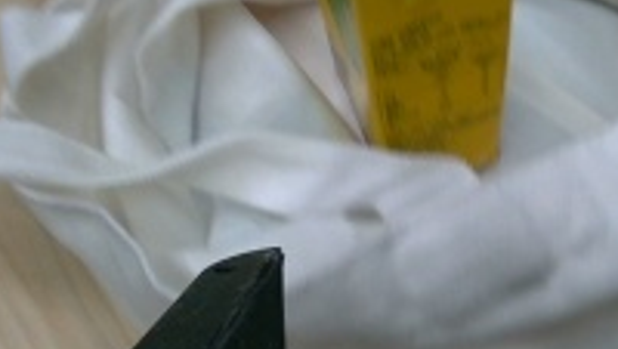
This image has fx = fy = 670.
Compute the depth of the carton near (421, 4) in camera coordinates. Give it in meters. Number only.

0.166

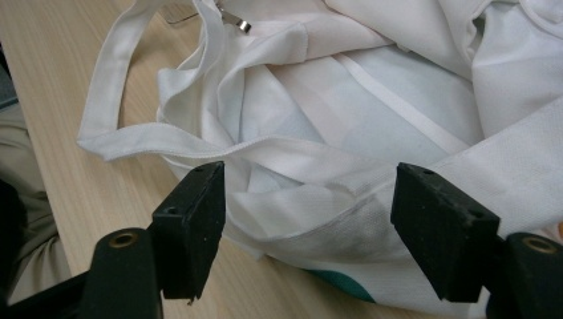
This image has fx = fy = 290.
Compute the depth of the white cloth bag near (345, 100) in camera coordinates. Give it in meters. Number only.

0.229

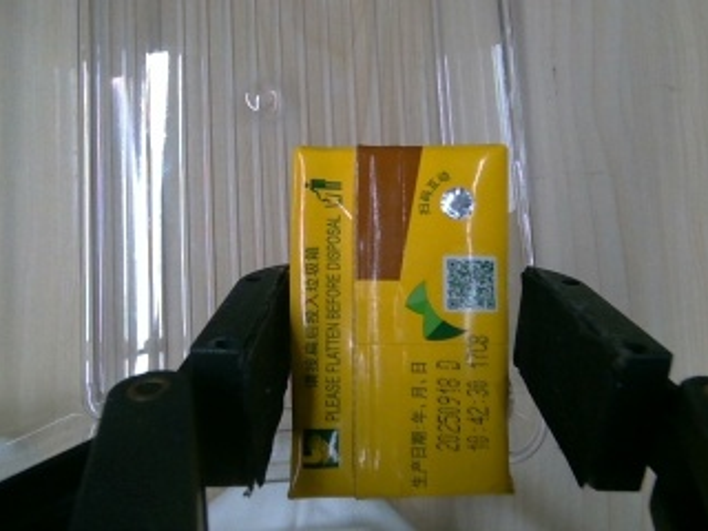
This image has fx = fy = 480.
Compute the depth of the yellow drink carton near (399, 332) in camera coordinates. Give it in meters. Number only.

0.084

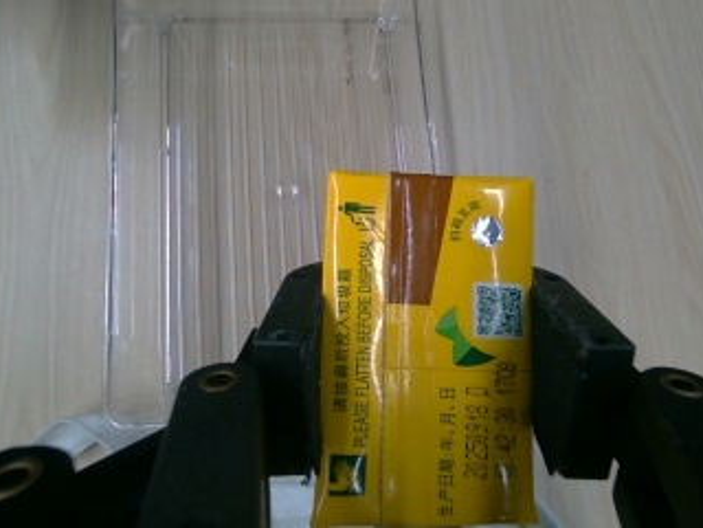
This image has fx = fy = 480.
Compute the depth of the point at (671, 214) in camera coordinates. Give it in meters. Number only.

0.326

